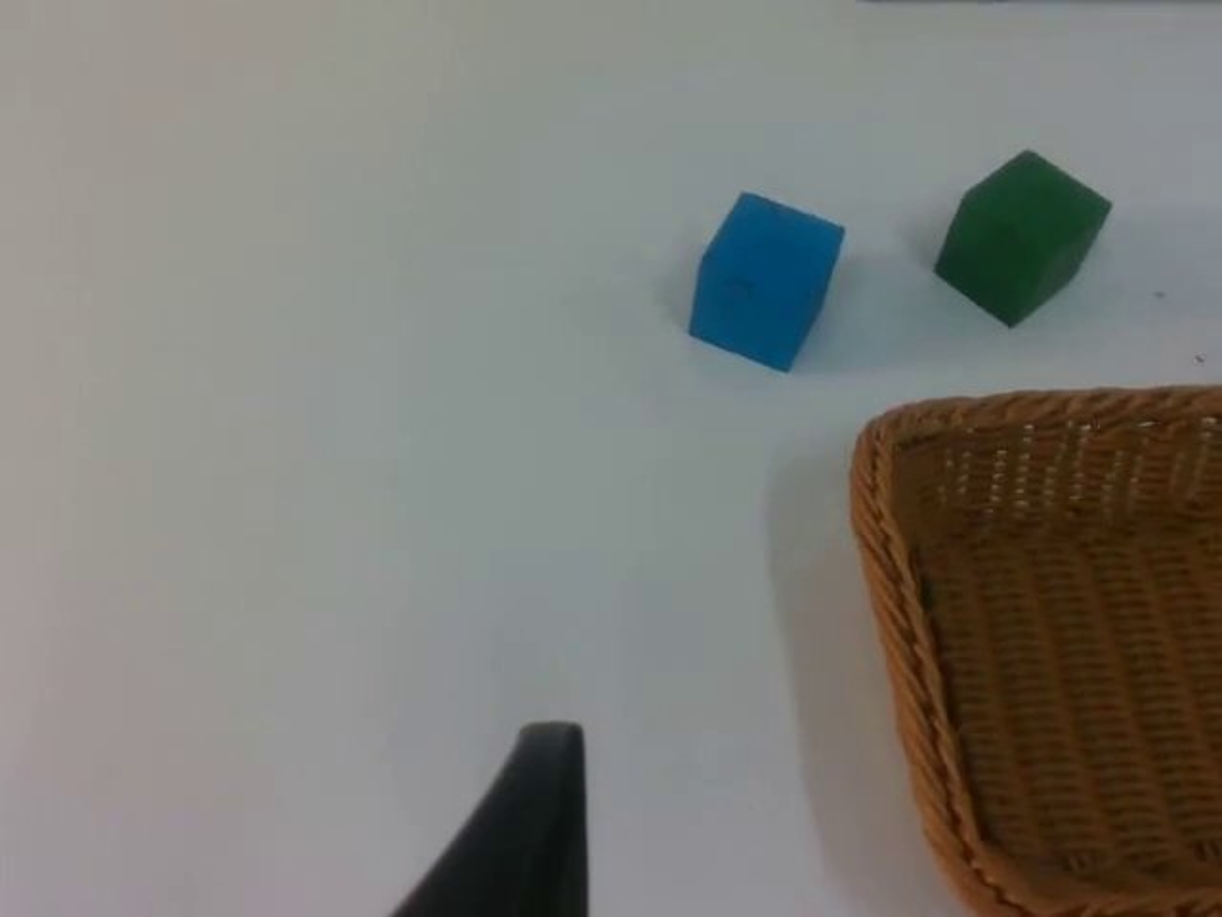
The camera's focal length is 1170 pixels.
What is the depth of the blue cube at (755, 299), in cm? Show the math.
Physical size ≈ 6.6 cm
Edge pixels: (736, 351), (789, 208)
Size in the image = √((789 − 736)² + (351 − 208)²) = 153 px
Distance from the camera = focal length × physical size / size in the image = 1170 × 6.6 / 153 = 50.5 cm
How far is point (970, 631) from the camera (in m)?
0.446
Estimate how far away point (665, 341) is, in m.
0.535
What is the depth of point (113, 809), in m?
0.406
